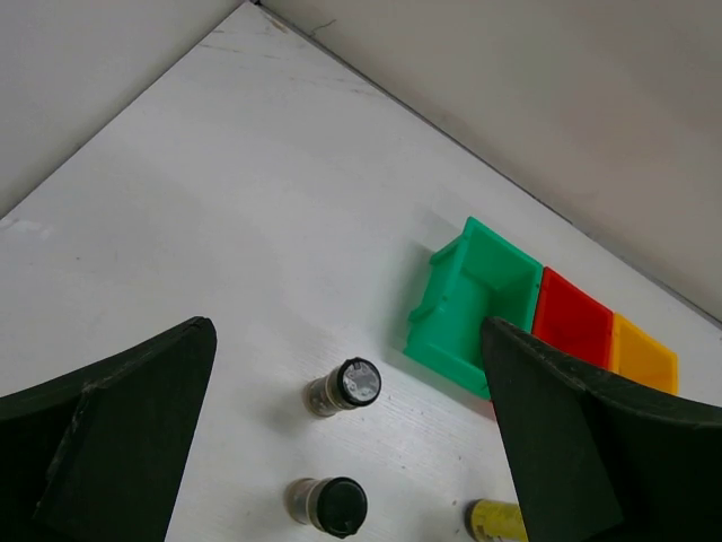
<question>Could you tell me how far apart the green plastic bin at column 451, row 328 and the point at column 29, row 412 really are? Roughly is fine.</question>
<answer>They're about 51 centimeters apart.</answer>
<question>What depth would a depth sensor at the camera report for the point at column 29, row 412? Roughly is fine.</question>
<answer>Roughly 7 centimeters.</answer>
<question>I want to know how far the green plastic bin at column 451, row 328 is from the camera. Roughly is fine.</question>
<answer>That's 56 centimeters.</answer>
<question>How far back from the point at column 67, row 501 is the point at column 87, row 281 along the optical axis? Roughly is fine.</question>
<answer>Just about 34 centimeters.</answer>
<question>Is the camera closer to the point at column 556, row 346 than to the point at column 71, row 344?</question>
<answer>no</answer>
<question>Which one is more in the foreground, the point at column 54, row 428 or the point at column 41, row 164?</question>
<answer>Should be the point at column 54, row 428.</answer>
